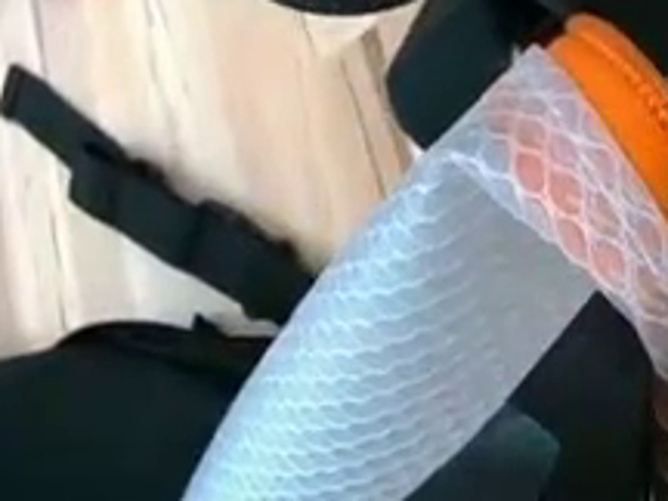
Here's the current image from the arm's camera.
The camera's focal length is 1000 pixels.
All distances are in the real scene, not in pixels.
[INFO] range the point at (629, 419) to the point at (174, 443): 0.297 meters.
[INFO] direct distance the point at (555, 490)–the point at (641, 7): 0.117 meters.
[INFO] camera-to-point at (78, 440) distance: 0.376 meters.
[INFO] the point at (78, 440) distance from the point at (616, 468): 0.332 meters.
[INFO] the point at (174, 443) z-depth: 0.354 meters.
